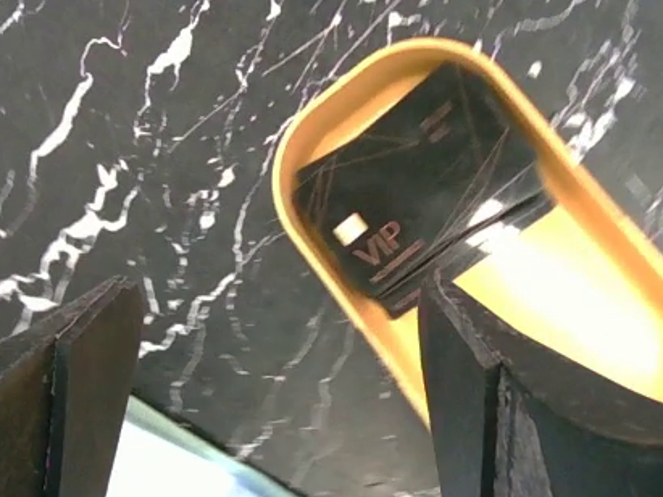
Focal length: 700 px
1. the spot at column 116, row 436 further from lens than the credit card at column 418, row 192
Write 1 for yes and 0 for no.
0
2. distance camera the golden tin at column 596, row 302
In mm, please.
288
3. What's the range from the camera to the spot at column 449, row 57 in mm?
271
4. Can you estimate how far the credit card at column 418, row 192 is from the golden tin at column 596, row 302 in mm?
86
